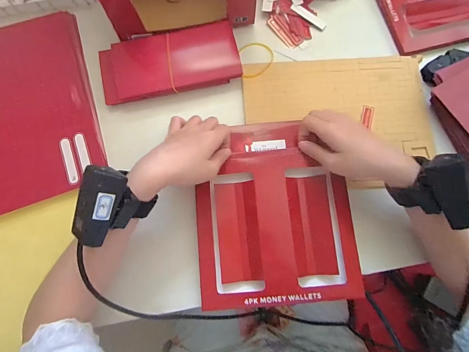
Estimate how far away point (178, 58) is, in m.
0.401
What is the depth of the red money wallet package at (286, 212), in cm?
37.3
